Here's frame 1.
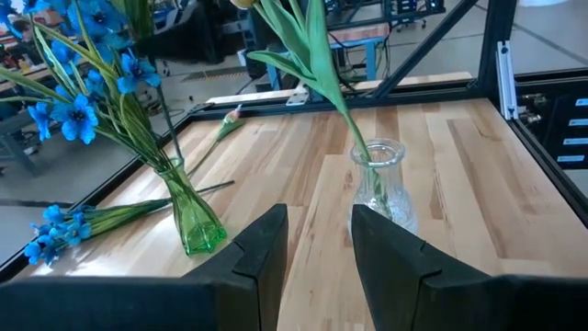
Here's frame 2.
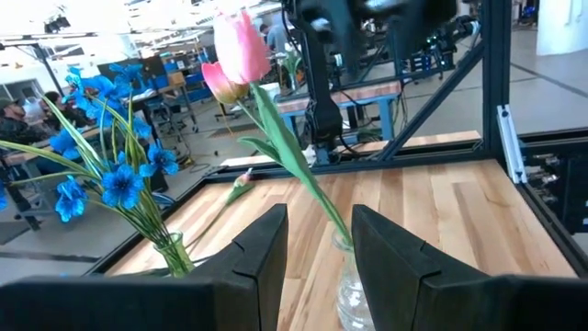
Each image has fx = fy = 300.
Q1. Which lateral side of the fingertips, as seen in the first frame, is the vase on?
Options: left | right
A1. right

